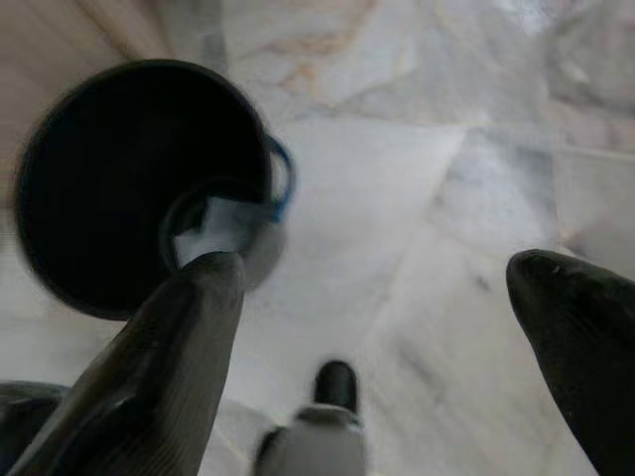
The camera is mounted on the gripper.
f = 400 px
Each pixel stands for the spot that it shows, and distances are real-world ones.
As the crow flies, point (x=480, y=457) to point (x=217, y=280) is 68.3 centimetres.
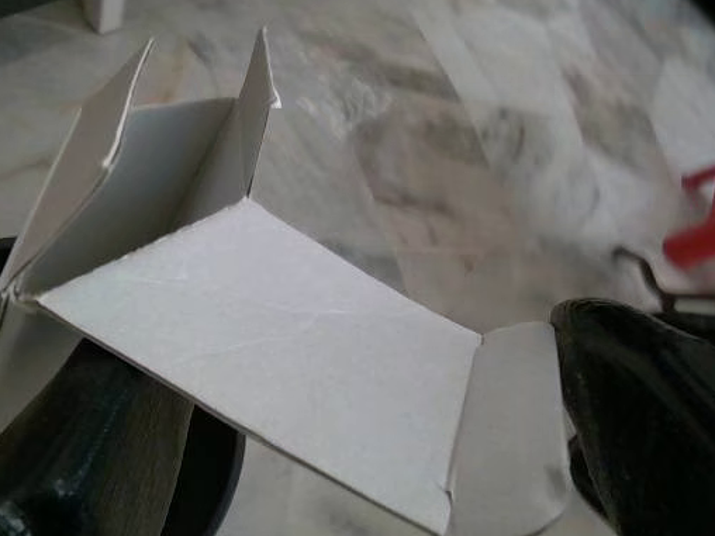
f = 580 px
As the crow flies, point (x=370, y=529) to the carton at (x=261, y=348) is 75.1 centimetres.
